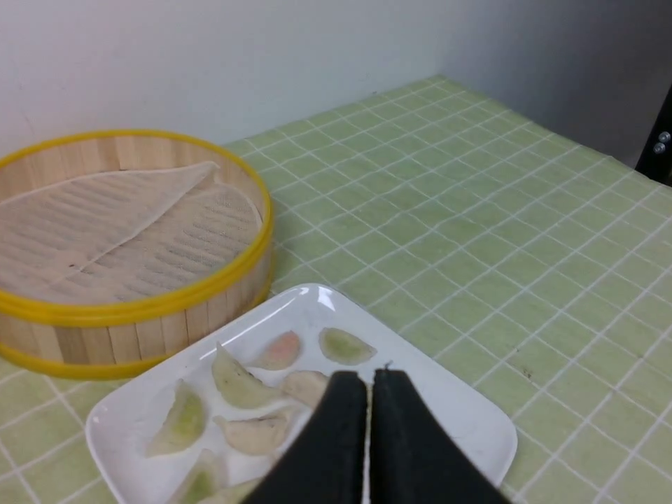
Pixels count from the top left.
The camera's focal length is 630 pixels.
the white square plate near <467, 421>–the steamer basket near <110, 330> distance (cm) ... 27
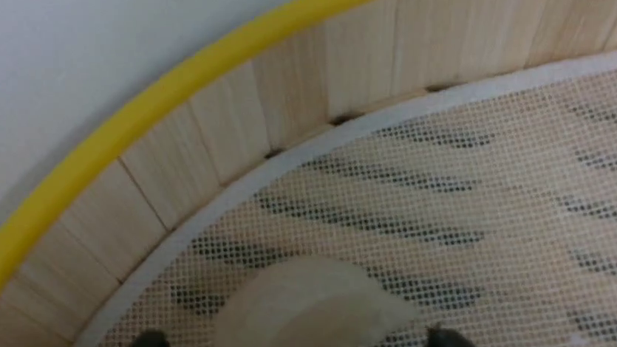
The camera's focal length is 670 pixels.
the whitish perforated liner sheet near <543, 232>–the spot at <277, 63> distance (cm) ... 7
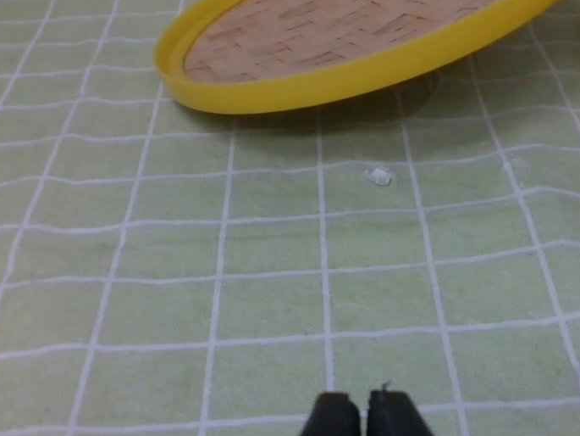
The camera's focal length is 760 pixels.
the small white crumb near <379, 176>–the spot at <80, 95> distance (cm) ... 20
